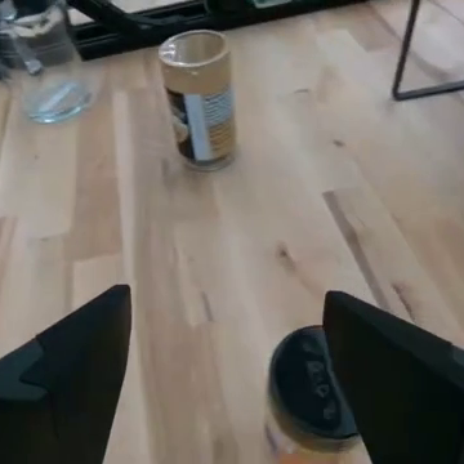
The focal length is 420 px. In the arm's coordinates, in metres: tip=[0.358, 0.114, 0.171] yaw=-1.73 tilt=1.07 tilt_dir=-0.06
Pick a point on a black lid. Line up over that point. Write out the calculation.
Black lid: pixel (312, 375)
Spot straight below the gripper: (264, 462)
Error right in the picture ≈ 0.024 m
Error up in the picture ≈ 0.008 m
Picture right, in the arm's axes = (cos(yaw), sin(yaw)) = (cos(-1.73), sin(-1.73)) = (-0.159, -0.987)
Picture up, in the arm's axes = (-sin(yaw), cos(yaw)) = (0.987, -0.159)
Move = error right × picture right + error up × picture up = 0.024 × (-0.159, -0.987) + 0.008 × (0.987, -0.159) = (0.004, -0.025) m
New position = tip + move = (0.358, 0.114) + (0.004, -0.025) = (0.362, 0.089) m
Length of the move = √(0.004² + (-0.025)²) = 0.025 m
Lined up before the move (within 0.02 m)? 0.025 ≥ 0.02, so no
